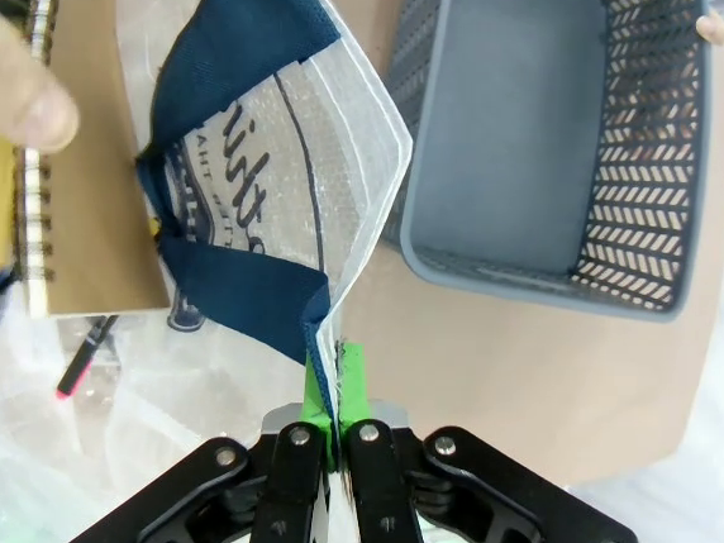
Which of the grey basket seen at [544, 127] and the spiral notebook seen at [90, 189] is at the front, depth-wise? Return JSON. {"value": "spiral notebook"}
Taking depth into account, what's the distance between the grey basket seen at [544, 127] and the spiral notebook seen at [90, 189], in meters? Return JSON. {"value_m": 0.356}
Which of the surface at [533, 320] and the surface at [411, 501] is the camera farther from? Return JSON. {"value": "surface at [533, 320]"}
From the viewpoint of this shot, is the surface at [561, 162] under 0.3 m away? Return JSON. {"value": false}
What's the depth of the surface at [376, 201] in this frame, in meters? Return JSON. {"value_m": 0.129}
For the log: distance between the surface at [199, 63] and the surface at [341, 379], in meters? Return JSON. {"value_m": 0.126}
